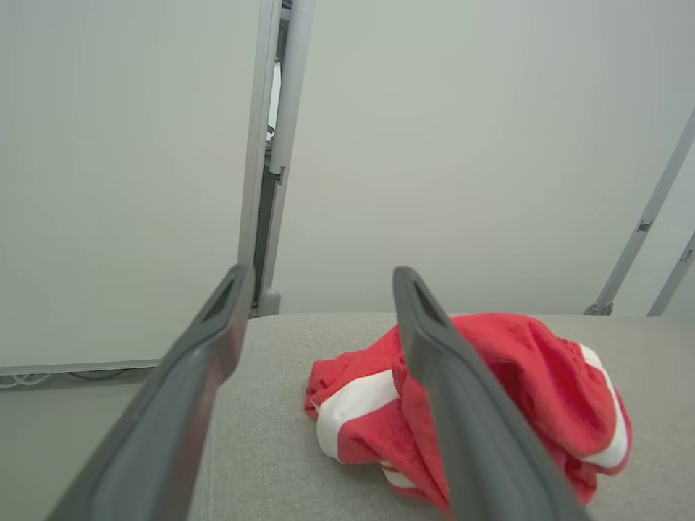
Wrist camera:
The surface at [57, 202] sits fifty-two centimetres from the camera.
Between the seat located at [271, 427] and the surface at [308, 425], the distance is three centimetres.
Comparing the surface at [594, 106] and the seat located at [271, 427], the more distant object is the surface at [594, 106].
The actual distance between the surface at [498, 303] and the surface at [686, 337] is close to forty centimetres.
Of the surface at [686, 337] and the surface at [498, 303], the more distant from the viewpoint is the surface at [498, 303].
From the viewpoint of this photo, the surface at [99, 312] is sixty-two centimetres away.
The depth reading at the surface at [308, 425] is thirty centimetres.
